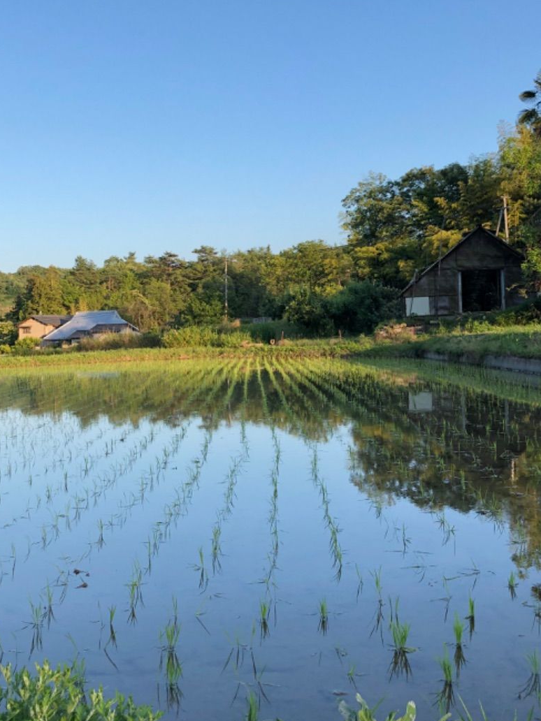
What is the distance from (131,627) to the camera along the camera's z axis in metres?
3.81

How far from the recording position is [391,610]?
12.9ft

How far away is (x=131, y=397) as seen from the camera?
16.8 meters

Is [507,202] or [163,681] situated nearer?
[163,681]

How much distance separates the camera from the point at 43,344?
167 ft

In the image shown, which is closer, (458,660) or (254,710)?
(254,710)

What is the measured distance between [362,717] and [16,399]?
16631mm

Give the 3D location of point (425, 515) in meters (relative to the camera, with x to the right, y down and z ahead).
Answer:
(1.22, 1.23, 5.83)

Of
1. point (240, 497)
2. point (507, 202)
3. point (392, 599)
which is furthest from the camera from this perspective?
point (507, 202)

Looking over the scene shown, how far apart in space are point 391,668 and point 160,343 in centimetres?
3679

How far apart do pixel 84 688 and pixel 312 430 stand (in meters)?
7.68

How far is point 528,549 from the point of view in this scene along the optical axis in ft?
16.0

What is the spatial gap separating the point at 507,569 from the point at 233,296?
50.2m

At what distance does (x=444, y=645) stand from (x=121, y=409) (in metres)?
11.4

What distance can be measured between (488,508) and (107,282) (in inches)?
2664

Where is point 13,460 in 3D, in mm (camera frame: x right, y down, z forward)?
(-3306, 1280, 9130)

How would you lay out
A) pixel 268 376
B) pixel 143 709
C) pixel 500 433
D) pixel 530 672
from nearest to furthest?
1. pixel 143 709
2. pixel 530 672
3. pixel 500 433
4. pixel 268 376

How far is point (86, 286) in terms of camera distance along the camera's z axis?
71875 millimetres

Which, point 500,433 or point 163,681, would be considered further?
point 500,433

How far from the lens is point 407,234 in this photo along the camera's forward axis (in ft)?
144

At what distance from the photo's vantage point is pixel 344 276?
157 feet

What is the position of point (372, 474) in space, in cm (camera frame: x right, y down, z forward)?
(104, 116, 746)

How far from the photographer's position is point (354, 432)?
33.6ft
